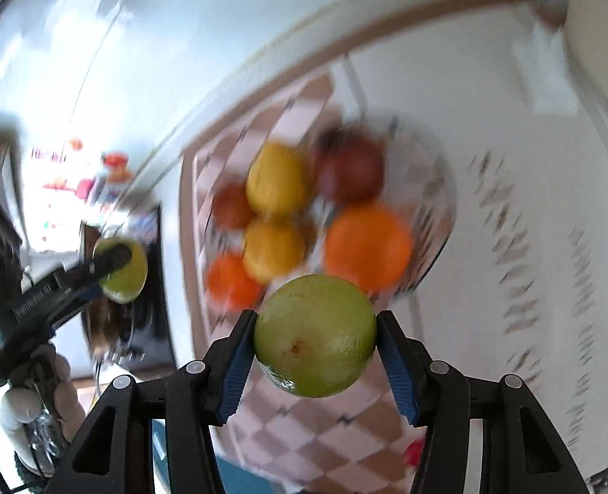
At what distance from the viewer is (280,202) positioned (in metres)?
0.217

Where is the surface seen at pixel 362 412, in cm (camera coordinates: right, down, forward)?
(5.4, 15.9, 21.4)

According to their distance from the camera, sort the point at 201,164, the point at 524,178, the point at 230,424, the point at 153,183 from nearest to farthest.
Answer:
the point at 524,178 → the point at 230,424 → the point at 201,164 → the point at 153,183

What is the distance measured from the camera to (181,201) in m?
0.419

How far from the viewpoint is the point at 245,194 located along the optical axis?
25.2 centimetres

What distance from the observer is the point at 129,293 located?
0.610 ft

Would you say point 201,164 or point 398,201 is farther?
point 201,164

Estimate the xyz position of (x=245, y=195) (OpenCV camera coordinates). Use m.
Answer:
(-0.057, -0.050, 0.252)

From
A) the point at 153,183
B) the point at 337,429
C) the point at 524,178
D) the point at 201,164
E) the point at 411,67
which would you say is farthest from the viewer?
the point at 153,183

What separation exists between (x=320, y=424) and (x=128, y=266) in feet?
0.800

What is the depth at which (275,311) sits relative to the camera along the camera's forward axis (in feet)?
0.327

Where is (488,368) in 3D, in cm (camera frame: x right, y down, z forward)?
(14.4, 9.6, 15.5)

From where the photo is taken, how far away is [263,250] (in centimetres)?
21.8

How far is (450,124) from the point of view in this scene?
0.601ft

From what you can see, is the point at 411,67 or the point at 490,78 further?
the point at 411,67

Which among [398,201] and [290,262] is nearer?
[398,201]

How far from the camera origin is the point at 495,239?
162 mm

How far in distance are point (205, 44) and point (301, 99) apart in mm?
145

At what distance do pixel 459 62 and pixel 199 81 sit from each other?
324mm

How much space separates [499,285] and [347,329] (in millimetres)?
145

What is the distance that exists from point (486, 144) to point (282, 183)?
172mm

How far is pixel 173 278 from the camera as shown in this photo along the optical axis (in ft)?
1.391

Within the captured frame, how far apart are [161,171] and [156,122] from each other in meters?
0.141
